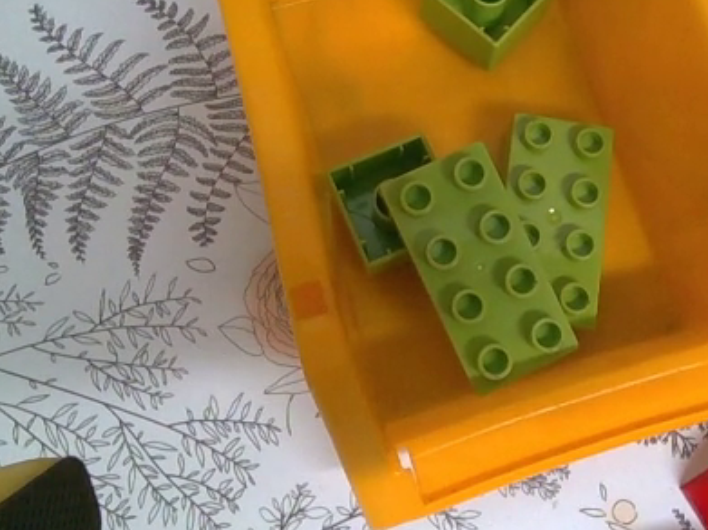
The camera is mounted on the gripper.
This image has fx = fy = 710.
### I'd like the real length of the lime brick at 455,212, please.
6 centimetres

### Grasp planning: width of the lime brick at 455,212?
3 centimetres

